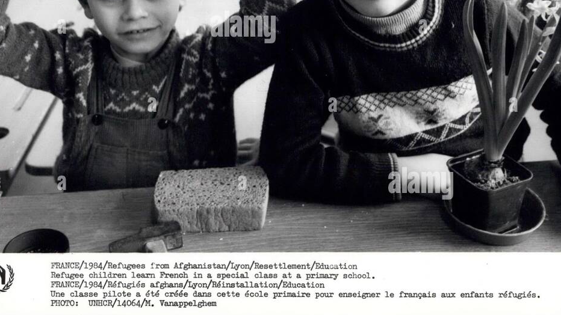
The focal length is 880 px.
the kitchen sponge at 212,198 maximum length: 13.0 cm
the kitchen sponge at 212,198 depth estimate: 100.5 cm
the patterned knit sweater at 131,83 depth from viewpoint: 114.4 cm
